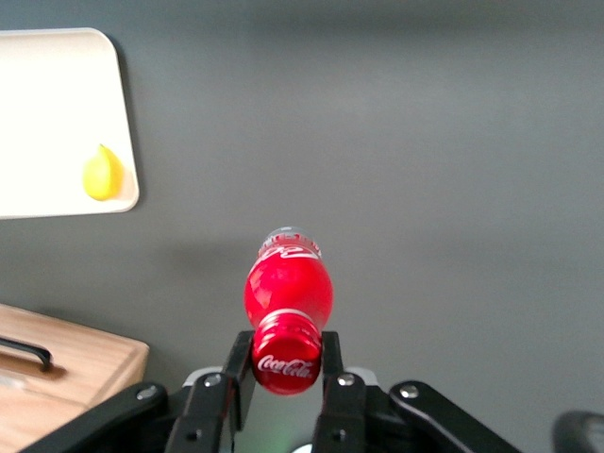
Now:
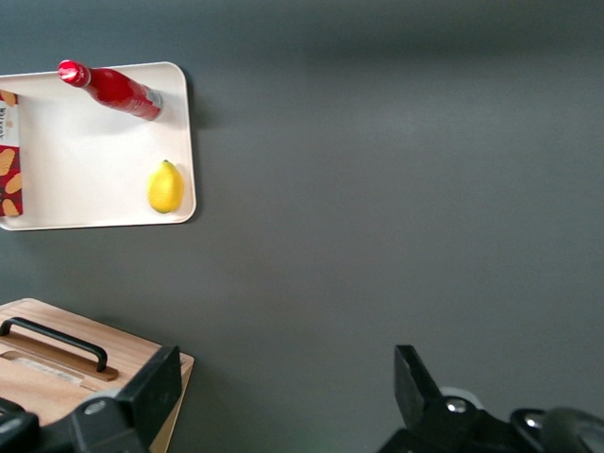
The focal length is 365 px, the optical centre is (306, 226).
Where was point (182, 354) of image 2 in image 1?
[134, 341]
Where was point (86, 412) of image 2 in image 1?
on the gripper
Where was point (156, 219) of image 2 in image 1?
[95, 208]
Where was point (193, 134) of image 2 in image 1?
[130, 113]
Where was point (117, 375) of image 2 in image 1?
[63, 372]
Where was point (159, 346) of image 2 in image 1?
[109, 336]
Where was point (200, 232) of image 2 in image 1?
[145, 219]
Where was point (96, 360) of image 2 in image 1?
[39, 361]
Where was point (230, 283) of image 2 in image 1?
[181, 271]
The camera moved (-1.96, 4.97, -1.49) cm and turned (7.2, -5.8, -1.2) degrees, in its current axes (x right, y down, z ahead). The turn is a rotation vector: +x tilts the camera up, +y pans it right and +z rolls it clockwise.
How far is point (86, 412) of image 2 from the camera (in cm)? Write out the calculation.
In image 1: it moves with the camera, so can't triangulate
Depth by eye: about 9.4 cm
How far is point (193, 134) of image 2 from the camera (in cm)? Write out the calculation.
In image 1: (130, 113)
Lens distortion: small
With the camera's turn undone = (130, 113) rotated by (-7.2, 5.8, 1.2) degrees = (180, 162)
Shift in y = 162 - 134 = 28 px
Pixels from centre = 162 - 226 = -64 px
Depth = (focal length * move down - pixels from centre * move ahead) / shift = (365 * 4.97 - (-64) * (-1.49)) / 28 = (1814.05 - 95.36) / 28 = 1718.69 / 28 = 61.4 cm
